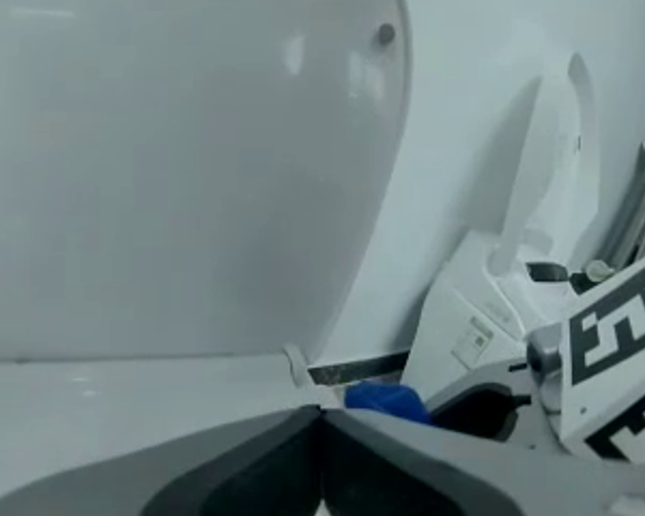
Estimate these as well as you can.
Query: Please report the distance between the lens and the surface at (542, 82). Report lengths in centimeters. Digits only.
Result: 59
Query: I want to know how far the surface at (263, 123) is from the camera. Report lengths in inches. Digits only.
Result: 8
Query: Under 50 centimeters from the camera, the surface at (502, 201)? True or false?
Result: False.
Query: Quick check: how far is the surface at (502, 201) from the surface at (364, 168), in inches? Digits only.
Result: 30
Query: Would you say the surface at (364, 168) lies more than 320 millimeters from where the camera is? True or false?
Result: False.
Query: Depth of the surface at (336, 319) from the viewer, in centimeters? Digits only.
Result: 31
